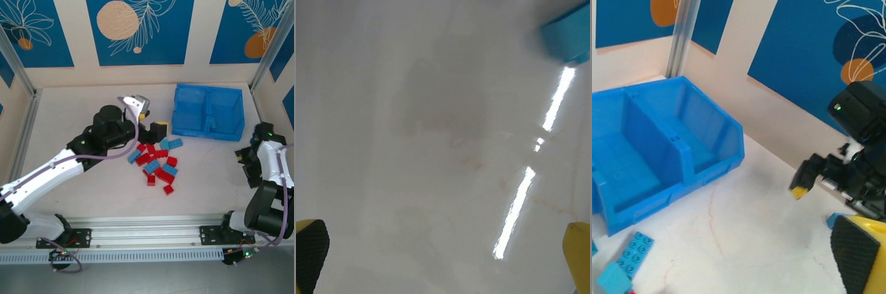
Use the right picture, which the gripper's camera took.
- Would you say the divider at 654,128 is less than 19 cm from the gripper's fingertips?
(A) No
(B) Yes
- (A)
